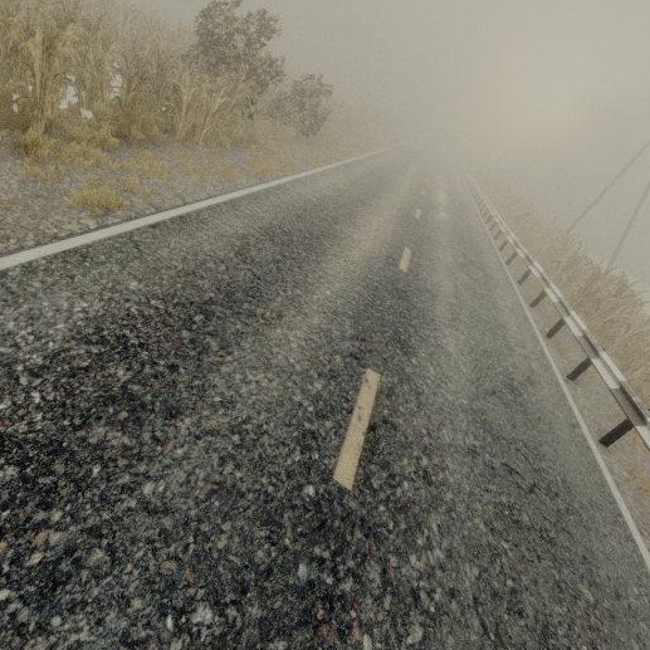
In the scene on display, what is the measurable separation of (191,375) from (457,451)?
9.58 ft

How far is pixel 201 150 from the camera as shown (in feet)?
30.5

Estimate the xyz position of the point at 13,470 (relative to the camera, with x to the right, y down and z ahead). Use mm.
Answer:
(-1819, 843, 2280)

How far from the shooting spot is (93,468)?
2.51m

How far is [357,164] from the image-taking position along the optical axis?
17.7m

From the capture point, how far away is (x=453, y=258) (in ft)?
37.8

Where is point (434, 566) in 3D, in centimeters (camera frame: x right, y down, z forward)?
(81, 181, 328)

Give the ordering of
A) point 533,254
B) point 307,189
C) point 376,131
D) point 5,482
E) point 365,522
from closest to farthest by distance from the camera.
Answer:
point 5,482 < point 365,522 < point 307,189 < point 533,254 < point 376,131

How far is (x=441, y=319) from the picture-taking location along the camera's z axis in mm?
7368

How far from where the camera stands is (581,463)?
593cm

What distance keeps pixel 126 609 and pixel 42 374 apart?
5.50 feet

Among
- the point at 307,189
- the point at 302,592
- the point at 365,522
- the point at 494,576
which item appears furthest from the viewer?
the point at 307,189

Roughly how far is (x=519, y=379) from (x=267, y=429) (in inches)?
206

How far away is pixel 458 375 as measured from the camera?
236 inches

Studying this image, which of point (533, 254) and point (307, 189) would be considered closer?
point (307, 189)

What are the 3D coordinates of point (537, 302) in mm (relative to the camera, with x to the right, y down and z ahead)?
(6168, -726, 12290)

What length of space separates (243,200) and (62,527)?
21.2 feet

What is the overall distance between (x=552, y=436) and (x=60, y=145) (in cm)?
878

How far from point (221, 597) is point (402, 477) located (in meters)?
1.96

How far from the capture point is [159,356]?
3.48 metres

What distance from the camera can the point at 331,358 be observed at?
470 cm

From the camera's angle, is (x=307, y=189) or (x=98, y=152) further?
(x=307, y=189)

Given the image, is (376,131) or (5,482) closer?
(5,482)
